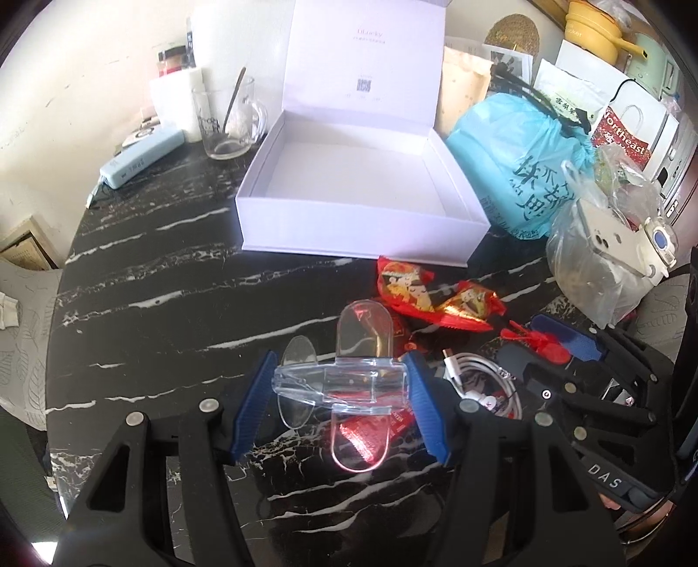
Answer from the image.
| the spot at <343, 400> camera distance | 0.104 meters |
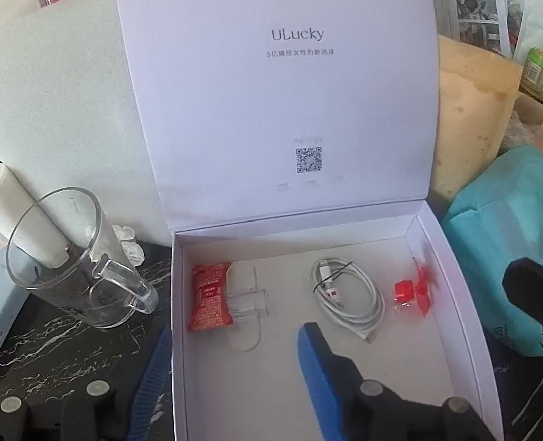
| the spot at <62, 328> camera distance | 0.240 meters |
